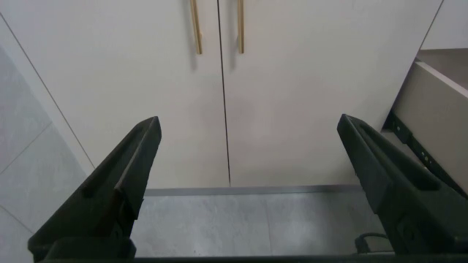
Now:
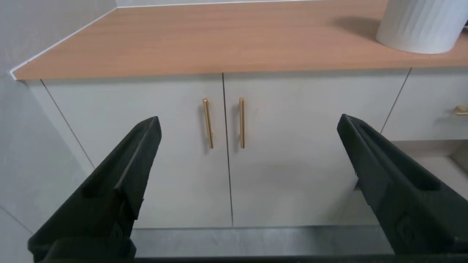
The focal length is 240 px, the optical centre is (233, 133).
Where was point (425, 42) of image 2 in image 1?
out of view
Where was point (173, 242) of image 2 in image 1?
[159, 208]
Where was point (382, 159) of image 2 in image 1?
on the gripper
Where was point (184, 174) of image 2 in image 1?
[167, 105]
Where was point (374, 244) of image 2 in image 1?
hidden
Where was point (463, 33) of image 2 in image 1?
out of view
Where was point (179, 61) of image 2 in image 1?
out of view
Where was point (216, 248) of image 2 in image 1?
[210, 215]
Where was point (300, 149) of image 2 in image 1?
[315, 63]
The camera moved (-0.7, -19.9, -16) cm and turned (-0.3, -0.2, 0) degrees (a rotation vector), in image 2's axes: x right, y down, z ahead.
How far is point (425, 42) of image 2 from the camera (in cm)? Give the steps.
Match in image 1: out of view, so can't triangulate
Estimated depth ≈ 49.0 cm
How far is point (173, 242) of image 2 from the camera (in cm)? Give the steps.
Match in image 1: (159, 208)
Lens distortion: small
Without the rotation = (159, 208) rotated by (0.3, 0.2, 0) degrees = (160, 207)
Parallax in y = 207 − 242 = -35 px
Pixels from centre = 207 − 133 = 74 px
Depth = (focal length × move down − pixels from centre × move ahead) / parallax = (240 × (-19.9) − 74 × (-16)) / (-35) = (-4776 − (-1184)) / (-35) = -3592 / (-35) = 102.6 cm
